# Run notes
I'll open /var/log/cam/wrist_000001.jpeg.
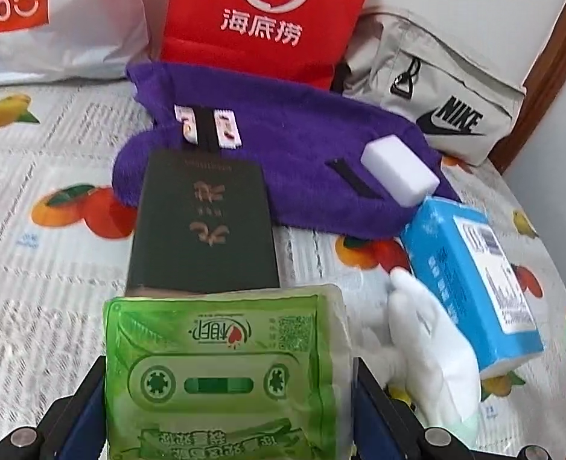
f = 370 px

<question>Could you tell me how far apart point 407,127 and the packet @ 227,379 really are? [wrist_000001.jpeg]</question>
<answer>46.4 cm.</answer>
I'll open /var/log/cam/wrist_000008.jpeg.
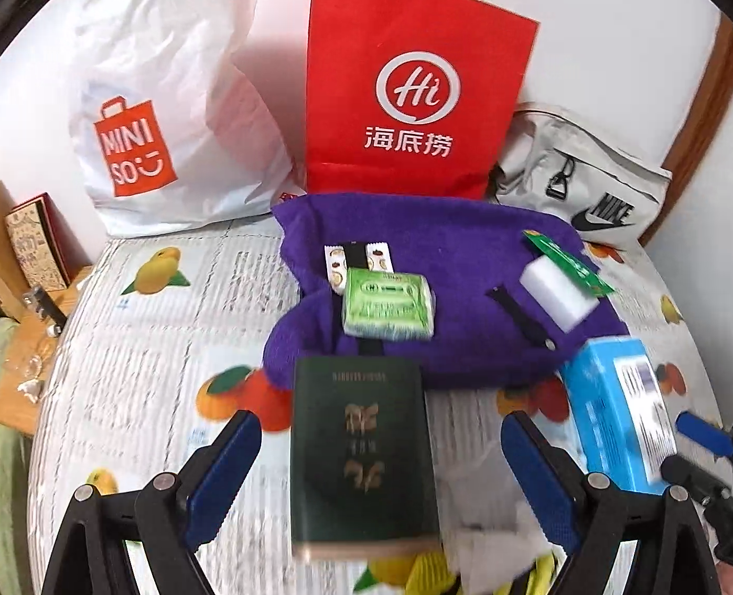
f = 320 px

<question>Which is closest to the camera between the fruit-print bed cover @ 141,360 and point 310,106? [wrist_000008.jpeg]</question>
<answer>The fruit-print bed cover @ 141,360.</answer>
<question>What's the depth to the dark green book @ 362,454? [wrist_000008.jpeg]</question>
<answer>15.4 cm.</answer>
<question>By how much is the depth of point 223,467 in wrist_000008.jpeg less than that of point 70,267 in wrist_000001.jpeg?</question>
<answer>13.6 cm.</answer>
